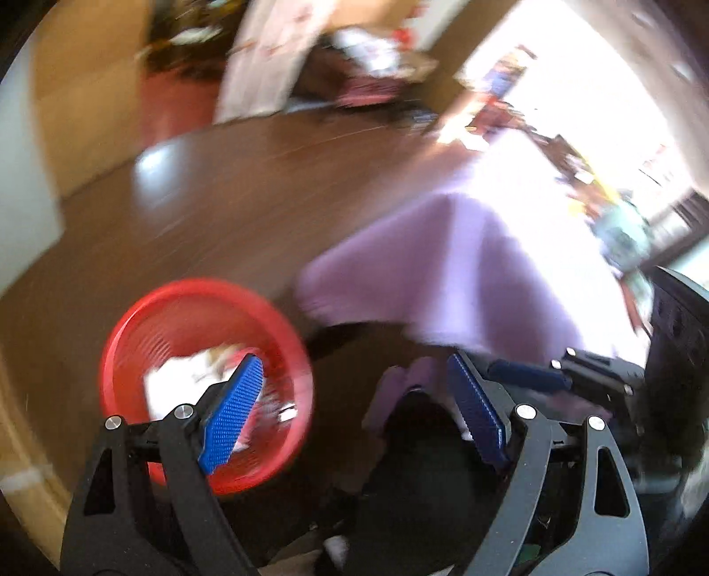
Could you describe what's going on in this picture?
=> A black gripper with blue pads on its fingers is held over an indoor scene with a glossy brown floor. A red round container with some pale and reddish items inside sits below it, and a table draped in purple cloth stands to the right. The background is blurry, with various items on the table and a bright area at the upper right.
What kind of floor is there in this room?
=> A shiny, dark brown floor
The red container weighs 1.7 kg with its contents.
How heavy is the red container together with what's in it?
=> 1.7 kg
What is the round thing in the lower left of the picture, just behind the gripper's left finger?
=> It's a red plastic bin or basket with a few things inside.
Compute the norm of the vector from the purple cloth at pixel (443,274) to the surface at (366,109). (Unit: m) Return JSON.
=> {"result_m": 2.332}
